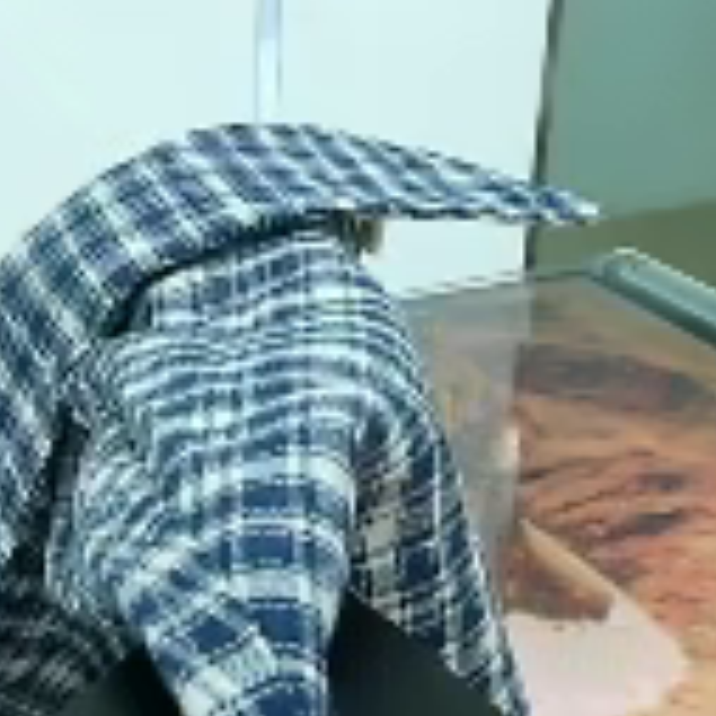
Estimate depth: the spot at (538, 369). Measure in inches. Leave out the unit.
47.2
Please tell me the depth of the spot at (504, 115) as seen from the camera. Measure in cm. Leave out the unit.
136.7
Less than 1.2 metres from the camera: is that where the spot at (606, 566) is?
Yes.
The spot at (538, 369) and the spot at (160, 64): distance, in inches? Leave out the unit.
17.0
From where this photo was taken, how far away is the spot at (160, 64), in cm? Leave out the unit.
113.7
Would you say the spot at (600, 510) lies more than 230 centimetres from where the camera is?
No.
